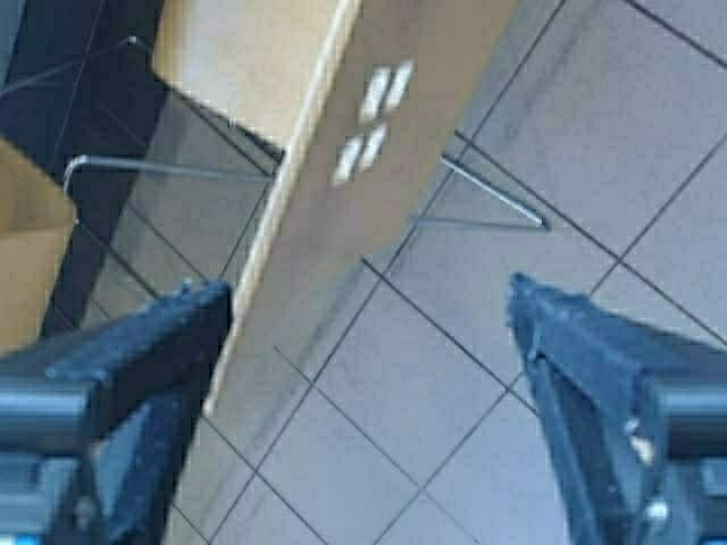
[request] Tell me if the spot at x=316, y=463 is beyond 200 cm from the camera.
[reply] no
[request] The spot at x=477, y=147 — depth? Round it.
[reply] The camera is 1.11 m from the spot at x=477, y=147.
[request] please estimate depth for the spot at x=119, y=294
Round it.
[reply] The spot at x=119, y=294 sits about 1.56 m away.
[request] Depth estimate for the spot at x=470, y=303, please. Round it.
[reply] Looks like 1.18 m.
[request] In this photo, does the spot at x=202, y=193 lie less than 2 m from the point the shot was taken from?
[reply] yes
